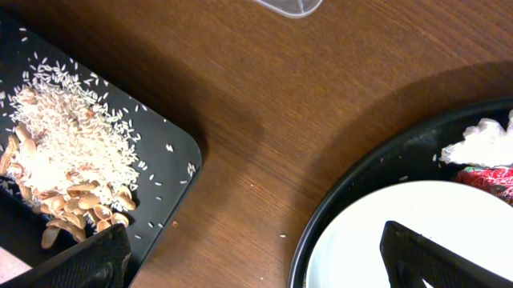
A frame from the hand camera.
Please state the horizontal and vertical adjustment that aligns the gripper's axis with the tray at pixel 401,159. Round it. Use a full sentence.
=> To center the tray at pixel 401,159 on the tool axis, the gripper moves 12cm right and 3cm down.
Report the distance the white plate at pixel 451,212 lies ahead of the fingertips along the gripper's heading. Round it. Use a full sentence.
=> Ignoring sideways offset, the white plate is ahead of the fingertips along the approach axis by 10cm.
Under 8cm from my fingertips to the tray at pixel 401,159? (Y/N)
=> N
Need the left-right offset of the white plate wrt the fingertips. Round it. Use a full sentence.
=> The off-center distance of the white plate from the gripper centerline is 16cm right.
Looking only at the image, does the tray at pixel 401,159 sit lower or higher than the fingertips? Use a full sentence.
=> In the image, the tray at pixel 401,159 appears higher than the fingertips.
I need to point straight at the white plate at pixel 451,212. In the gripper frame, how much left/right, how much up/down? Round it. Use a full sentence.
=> The sideways and vertical offset from the gripper's axis to the white plate at pixel 451,212 is 16cm right and 7cm down.
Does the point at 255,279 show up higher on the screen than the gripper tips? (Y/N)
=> N.
